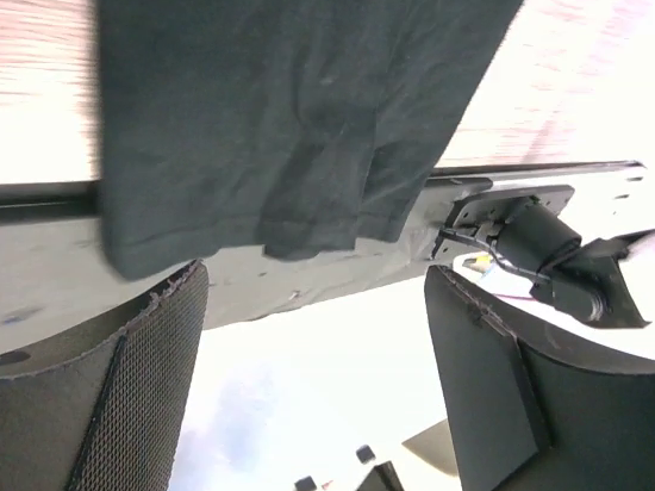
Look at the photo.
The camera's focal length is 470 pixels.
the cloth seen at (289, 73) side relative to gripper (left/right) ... Left
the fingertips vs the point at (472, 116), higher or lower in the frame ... Lower
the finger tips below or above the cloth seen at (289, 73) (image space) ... Below
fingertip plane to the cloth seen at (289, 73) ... 4.5 inches
